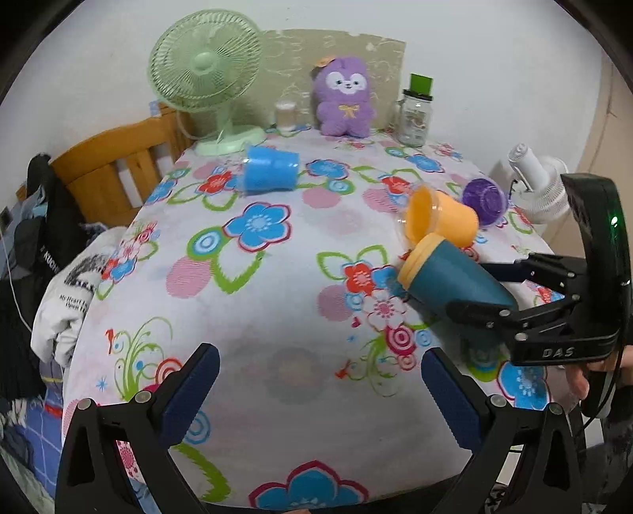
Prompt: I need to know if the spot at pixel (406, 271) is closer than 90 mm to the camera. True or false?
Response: false

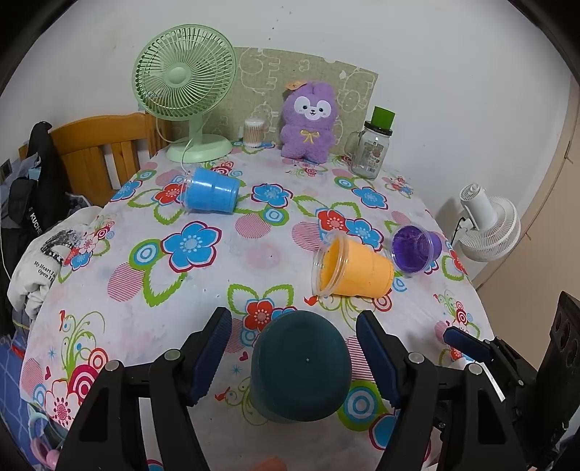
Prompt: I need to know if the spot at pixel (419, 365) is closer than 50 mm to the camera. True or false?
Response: false

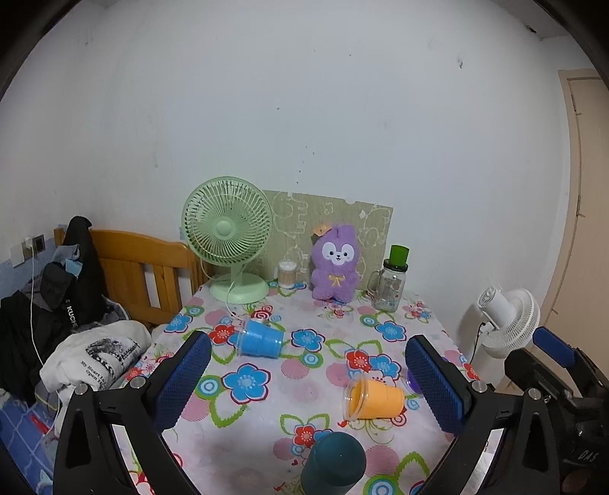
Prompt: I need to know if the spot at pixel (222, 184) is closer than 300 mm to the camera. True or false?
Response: false

